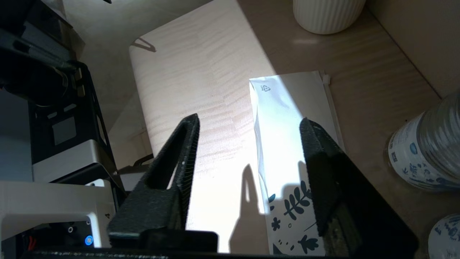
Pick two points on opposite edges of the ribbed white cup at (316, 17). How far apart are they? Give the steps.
Real span ≈ 7.8 cm
Edges: (294, 17), (357, 17)
Span in pixels = 357 − 294 = 63 px
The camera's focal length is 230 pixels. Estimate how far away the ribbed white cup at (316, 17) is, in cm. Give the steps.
Depth = focal length × real span / span in pixels = 230 × 7.8 / 63 = 28.5 cm
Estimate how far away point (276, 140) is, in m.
0.283
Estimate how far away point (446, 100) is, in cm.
15.9
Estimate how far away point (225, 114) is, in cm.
30.9
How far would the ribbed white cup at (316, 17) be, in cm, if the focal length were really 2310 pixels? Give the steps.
Depth = focal length × real span / span in pixels = 2310 × 7.8 / 63 = 286.0 cm
